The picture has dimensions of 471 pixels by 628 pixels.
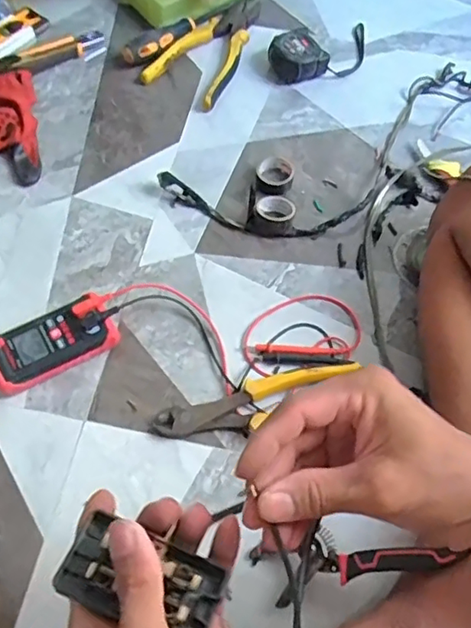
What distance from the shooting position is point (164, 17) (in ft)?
2.534

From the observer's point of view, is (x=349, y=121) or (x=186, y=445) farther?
(x=349, y=121)

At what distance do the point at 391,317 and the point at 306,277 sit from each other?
0.323ft

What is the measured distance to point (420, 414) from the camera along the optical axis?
11.05 inches

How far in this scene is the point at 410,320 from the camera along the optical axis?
609 mm

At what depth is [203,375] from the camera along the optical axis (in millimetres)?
574

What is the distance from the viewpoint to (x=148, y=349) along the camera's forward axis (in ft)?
1.945

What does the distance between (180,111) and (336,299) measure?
0.319 m

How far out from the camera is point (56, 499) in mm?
515

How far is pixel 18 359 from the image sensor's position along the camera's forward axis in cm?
55.6

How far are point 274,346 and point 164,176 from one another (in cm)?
23.9

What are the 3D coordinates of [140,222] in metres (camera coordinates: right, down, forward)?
(-0.107, -0.102, 0.661)

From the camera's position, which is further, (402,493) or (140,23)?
(140,23)

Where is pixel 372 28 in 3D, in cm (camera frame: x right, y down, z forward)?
(18.7, -38.8, 80.9)

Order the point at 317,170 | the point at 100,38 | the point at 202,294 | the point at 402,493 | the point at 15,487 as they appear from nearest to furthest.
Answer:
1. the point at 402,493
2. the point at 15,487
3. the point at 202,294
4. the point at 317,170
5. the point at 100,38

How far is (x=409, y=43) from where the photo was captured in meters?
0.803

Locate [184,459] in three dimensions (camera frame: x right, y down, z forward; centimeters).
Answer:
(-4.7, 13.4, 53.6)

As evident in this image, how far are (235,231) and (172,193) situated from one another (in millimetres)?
86

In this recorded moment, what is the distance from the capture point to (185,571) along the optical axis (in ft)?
0.940

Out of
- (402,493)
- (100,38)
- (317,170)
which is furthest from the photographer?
(100,38)

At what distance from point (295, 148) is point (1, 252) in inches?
14.32

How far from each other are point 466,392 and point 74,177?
0.486 meters
